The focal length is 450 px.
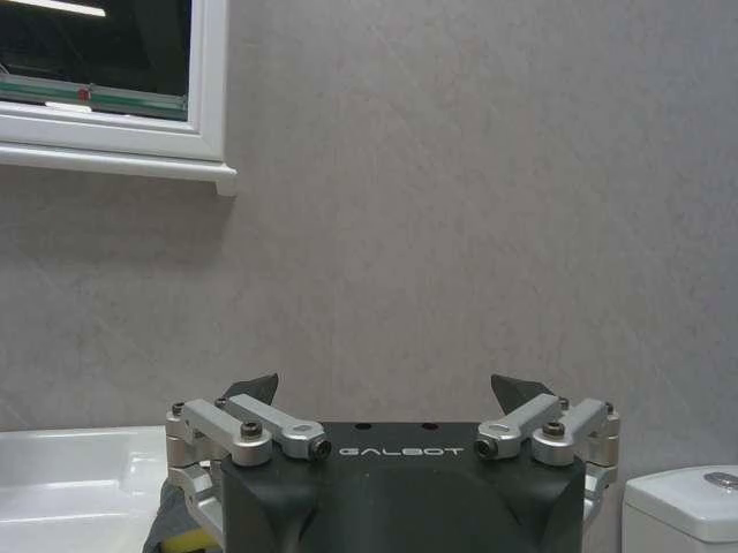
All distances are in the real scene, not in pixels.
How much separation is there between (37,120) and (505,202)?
2.479 ft

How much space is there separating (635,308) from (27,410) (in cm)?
111.1

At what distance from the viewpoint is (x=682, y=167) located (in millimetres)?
985

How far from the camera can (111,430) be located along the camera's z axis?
2.176 ft

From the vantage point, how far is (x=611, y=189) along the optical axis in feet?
3.066

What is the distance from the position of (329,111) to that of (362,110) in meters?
0.061

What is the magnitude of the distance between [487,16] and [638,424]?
2.905ft

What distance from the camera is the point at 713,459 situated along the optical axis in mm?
968

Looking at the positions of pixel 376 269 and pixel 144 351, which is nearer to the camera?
pixel 144 351

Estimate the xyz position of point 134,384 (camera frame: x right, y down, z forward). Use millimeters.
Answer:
(-352, 161, 689)

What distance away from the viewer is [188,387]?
2.329ft

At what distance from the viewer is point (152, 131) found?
60.1 centimetres

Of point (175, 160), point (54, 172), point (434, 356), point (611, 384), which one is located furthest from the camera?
point (611, 384)

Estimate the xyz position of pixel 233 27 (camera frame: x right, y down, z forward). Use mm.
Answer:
(-217, -426, 749)

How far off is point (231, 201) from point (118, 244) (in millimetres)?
185

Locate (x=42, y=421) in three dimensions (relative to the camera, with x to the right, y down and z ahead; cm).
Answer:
(-47.2, 20.8, 65.5)

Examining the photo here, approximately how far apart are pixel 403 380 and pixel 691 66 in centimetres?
96.4

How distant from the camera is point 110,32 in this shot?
633 mm

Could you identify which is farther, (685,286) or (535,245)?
(685,286)

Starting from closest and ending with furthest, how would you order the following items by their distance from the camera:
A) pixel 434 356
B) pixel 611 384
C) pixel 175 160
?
pixel 175 160
pixel 434 356
pixel 611 384

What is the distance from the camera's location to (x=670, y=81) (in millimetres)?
987

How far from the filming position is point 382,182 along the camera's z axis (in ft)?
2.648

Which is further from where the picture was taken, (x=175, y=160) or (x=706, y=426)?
(x=706, y=426)
